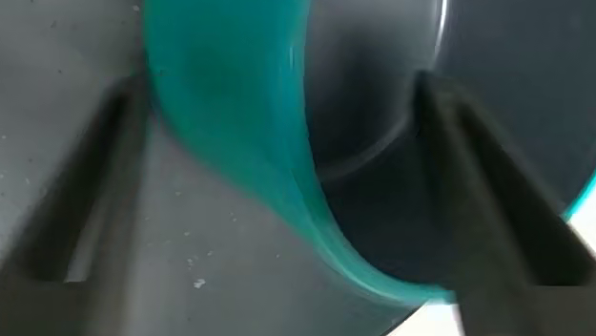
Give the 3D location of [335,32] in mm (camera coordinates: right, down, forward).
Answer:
(10, -39, 180)

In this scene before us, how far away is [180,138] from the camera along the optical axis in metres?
0.168

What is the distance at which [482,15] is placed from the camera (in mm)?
186

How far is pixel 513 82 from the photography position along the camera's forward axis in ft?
0.606

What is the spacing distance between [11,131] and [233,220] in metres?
0.074

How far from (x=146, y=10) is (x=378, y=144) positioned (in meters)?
0.080

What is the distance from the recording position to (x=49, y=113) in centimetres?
14.7

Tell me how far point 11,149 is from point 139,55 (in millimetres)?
40

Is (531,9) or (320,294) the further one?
(320,294)

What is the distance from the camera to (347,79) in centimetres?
18.5

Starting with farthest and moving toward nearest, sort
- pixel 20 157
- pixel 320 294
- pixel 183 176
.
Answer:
pixel 320 294 > pixel 183 176 > pixel 20 157

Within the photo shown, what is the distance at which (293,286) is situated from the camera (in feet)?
0.678

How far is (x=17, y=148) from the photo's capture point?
144mm

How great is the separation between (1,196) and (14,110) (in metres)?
0.021

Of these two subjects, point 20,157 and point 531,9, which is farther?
point 531,9

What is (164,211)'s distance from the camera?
176 millimetres

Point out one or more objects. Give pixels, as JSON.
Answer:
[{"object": "teal wall", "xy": [230, 9]}]

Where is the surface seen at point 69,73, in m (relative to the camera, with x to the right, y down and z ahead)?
(-0.057, -0.023, 0.148)
